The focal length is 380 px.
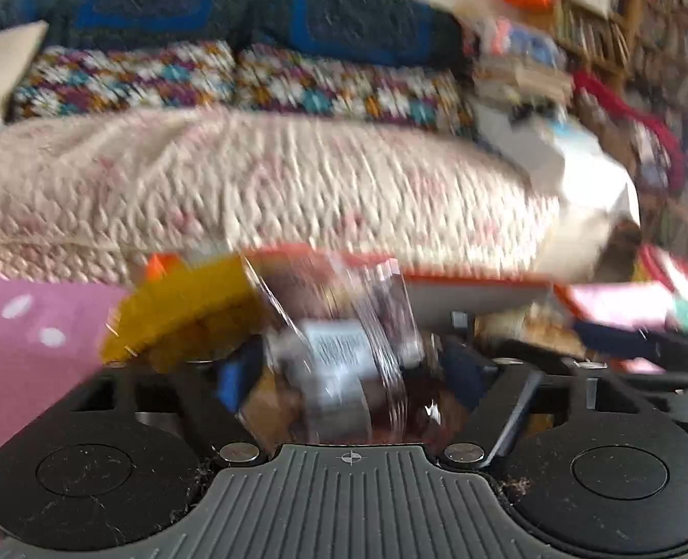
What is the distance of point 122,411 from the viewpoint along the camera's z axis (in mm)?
70

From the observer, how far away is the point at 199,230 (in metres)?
0.620

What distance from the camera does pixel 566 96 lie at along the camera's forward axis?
3.567 feet

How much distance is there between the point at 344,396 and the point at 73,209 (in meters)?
0.650

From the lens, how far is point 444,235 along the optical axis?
75.0 centimetres

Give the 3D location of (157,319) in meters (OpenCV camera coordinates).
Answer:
(-0.074, 0.016, 0.139)

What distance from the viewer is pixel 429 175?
2.481 ft

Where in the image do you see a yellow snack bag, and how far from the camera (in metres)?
(184, 316), 0.138 metres

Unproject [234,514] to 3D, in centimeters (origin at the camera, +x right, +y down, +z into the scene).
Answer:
(-1.7, 3.6, 4.9)

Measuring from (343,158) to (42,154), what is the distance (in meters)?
0.626

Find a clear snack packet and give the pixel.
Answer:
(348,356)

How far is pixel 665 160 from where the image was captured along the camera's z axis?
1.100 metres

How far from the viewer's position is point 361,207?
2.250 feet

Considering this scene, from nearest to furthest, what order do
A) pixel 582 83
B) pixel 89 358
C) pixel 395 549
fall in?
pixel 395 549
pixel 89 358
pixel 582 83

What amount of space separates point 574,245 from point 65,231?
1.214m

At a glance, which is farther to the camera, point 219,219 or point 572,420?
point 219,219

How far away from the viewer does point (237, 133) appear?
29.75 inches

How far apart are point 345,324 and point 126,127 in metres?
0.831

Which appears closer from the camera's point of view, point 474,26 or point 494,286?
point 494,286
